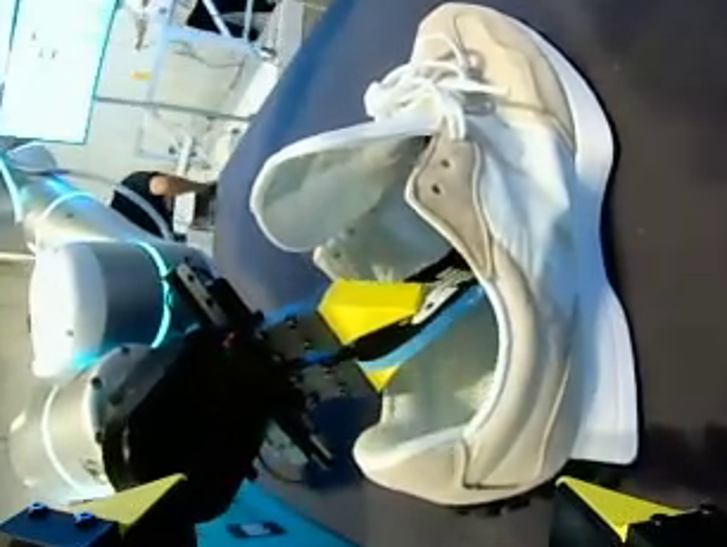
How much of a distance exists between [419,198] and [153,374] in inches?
6.15

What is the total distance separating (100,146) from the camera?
4.270 metres

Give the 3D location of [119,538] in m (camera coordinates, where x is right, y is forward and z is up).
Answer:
(-0.043, 0.072, -0.046)

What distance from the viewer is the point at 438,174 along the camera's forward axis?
19.2cm

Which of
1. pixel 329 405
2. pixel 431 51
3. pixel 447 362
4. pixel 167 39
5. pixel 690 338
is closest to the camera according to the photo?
pixel 690 338

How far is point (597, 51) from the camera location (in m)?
0.237

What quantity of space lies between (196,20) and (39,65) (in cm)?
187.3

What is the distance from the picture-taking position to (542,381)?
0.180m

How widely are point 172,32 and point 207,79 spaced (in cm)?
80.5

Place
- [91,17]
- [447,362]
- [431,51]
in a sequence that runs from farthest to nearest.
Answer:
[91,17]
[431,51]
[447,362]

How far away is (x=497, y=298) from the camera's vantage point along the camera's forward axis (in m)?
0.180

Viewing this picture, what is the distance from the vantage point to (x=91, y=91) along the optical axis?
5.781 ft

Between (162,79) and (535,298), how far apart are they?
4.280 meters

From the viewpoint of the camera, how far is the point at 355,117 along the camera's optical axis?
502 mm

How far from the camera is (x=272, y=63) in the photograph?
3.200m

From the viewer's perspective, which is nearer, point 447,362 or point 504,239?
point 504,239

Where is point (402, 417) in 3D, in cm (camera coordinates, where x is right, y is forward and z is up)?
(1.8, 22.2, -6.5)

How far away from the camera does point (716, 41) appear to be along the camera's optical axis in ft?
0.565

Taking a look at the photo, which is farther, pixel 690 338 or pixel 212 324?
pixel 212 324

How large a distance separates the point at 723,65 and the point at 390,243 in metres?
0.182

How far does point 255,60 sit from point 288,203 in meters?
3.856

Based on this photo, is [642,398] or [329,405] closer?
[642,398]

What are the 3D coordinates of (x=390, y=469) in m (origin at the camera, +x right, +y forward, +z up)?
(0.010, 0.178, -0.073)
